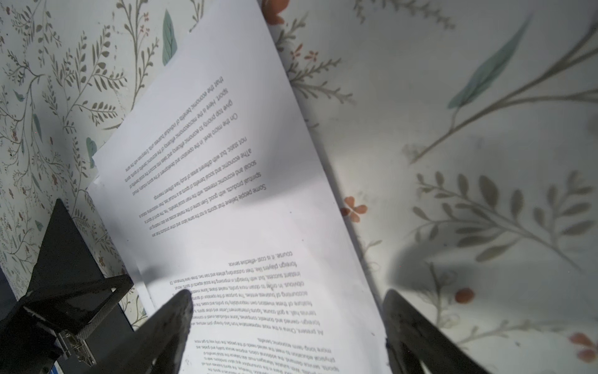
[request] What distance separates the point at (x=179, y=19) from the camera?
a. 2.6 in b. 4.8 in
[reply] b. 4.8 in
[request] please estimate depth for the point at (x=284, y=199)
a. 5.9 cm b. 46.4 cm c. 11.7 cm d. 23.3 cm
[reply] c. 11.7 cm
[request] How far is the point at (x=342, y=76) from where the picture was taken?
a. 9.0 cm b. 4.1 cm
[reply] a. 9.0 cm
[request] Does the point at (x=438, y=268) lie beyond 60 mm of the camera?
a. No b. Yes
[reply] b. Yes
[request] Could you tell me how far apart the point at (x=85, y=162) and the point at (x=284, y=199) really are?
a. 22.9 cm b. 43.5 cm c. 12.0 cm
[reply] a. 22.9 cm
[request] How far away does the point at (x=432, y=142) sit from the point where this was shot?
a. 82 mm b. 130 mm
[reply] a. 82 mm
